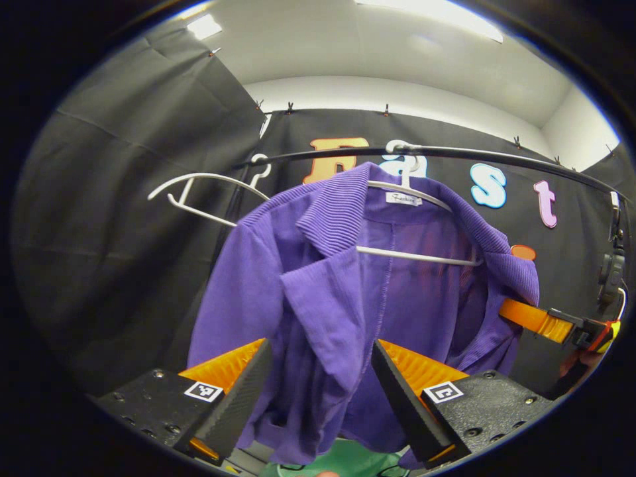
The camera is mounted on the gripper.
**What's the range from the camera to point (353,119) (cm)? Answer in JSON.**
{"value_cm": 91.5}

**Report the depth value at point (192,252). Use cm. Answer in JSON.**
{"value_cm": 71.6}

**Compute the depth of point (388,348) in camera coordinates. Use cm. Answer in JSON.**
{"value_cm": 12.1}

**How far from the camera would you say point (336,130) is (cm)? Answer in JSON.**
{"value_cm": 91.1}

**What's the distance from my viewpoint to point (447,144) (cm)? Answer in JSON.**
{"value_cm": 77.0}

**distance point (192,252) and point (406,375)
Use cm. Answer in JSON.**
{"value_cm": 82.8}

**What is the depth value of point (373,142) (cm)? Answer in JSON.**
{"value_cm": 84.6}

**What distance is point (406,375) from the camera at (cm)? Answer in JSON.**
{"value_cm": 8.2}

